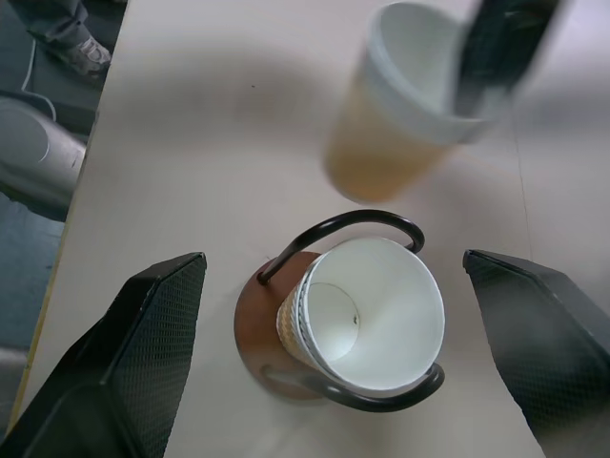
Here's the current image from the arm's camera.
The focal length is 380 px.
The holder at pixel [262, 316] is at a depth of 26.4 cm.
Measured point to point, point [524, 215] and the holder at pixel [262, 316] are 28.2 cm apart.
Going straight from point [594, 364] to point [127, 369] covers 7.5 cm.
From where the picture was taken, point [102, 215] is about 26.2 cm away.
